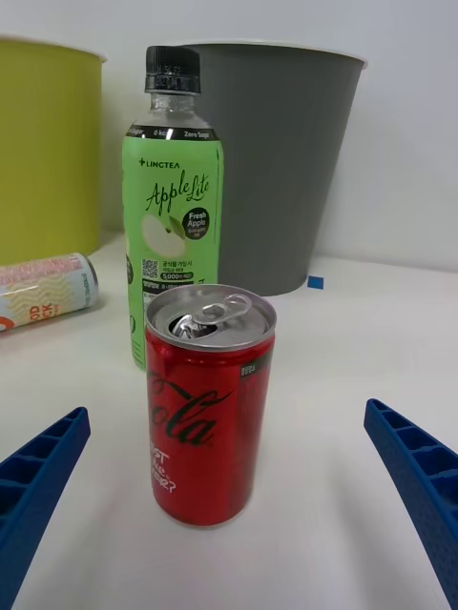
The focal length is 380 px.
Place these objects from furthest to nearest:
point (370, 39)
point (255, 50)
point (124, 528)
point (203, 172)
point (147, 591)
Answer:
1. point (370, 39)
2. point (255, 50)
3. point (203, 172)
4. point (124, 528)
5. point (147, 591)

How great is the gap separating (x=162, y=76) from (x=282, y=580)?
253 millimetres

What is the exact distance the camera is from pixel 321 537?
17.7cm

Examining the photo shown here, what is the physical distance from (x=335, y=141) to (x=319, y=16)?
191mm

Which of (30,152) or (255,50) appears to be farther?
(30,152)

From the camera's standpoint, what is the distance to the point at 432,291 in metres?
0.455

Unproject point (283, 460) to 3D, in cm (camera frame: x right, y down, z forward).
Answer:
(3.2, 9.0, 21.5)

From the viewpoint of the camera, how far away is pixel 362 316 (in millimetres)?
381

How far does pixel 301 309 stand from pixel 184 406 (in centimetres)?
26.8

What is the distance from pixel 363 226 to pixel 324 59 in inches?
10.46

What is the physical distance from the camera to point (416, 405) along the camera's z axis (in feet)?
0.870

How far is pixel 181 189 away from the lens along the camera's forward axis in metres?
0.212

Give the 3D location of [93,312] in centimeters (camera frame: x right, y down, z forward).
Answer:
(-12.7, 0.6, 35.5)

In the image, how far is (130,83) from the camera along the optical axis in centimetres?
49.9

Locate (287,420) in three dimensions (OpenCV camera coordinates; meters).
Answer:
(0.039, 0.075, 0.244)

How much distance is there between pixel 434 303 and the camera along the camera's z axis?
424mm

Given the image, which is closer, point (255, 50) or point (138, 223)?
point (138, 223)

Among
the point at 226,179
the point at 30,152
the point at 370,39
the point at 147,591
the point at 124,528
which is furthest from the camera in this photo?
the point at 370,39

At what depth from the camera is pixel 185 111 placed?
0.697 ft

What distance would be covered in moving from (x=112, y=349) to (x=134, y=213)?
0.127 m

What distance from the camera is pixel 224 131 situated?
0.322 meters

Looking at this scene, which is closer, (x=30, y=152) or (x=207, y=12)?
(x=30, y=152)

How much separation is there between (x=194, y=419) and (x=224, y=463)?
30 millimetres
